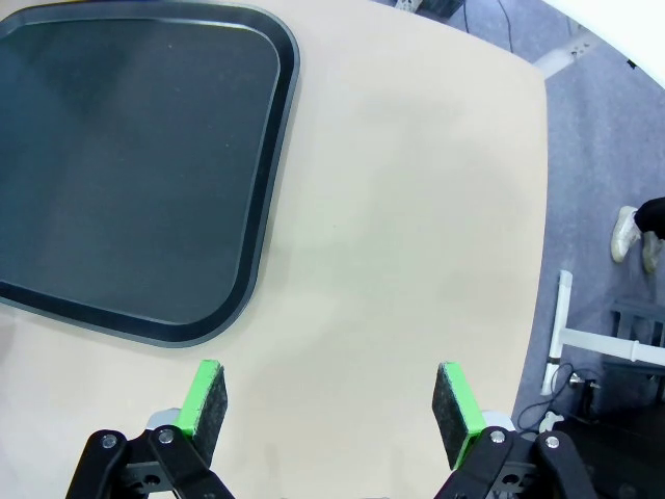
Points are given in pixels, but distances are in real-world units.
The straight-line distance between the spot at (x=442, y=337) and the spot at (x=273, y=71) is 25 cm.
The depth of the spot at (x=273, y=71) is 26 cm.
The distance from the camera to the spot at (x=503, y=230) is 30 cm.
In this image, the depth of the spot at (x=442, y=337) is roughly 29 cm.
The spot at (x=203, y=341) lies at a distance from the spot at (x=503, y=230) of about 25 cm.
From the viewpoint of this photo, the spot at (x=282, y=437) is 26 cm away.
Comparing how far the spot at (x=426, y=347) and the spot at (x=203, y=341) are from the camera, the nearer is the spot at (x=203, y=341).
